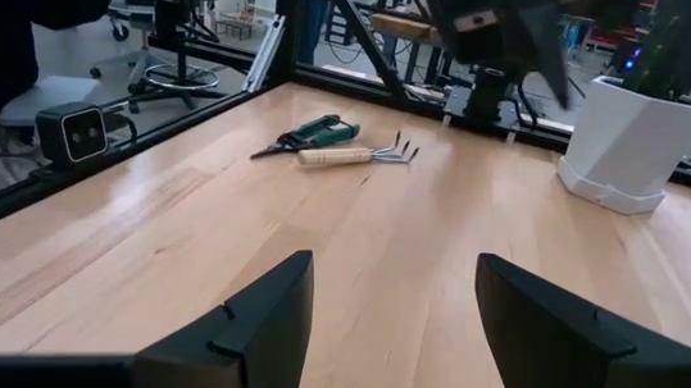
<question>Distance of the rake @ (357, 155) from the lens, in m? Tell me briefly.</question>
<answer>Roughly 0.499 metres.</answer>
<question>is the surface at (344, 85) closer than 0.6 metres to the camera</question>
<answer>No.</answer>
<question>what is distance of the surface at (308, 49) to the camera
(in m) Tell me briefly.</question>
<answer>I'd say 0.799 metres.</answer>
